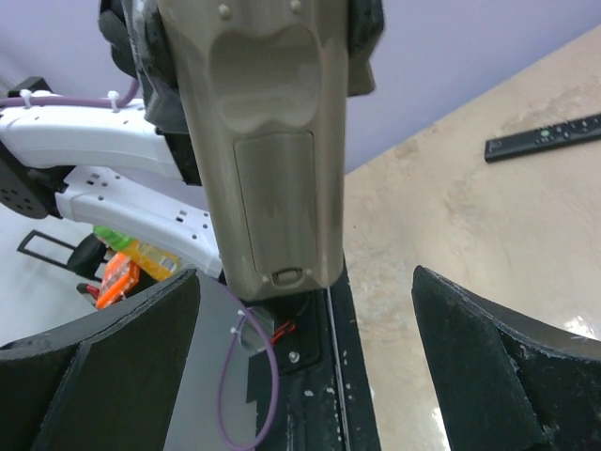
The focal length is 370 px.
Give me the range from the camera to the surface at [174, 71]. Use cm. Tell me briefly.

Approximately 9.6 cm.

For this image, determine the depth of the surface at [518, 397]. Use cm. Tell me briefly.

Depth: 7.4 cm.

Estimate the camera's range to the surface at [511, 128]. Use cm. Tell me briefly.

Approximately 51.5 cm.

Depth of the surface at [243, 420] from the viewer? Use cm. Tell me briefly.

Estimated at 45.6 cm.

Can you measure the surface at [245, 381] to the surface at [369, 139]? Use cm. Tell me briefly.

Looks like 45.3 cm.

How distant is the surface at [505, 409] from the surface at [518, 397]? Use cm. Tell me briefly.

About 0.7 cm.

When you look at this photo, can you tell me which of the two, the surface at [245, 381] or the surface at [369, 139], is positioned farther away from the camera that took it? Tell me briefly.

the surface at [369, 139]

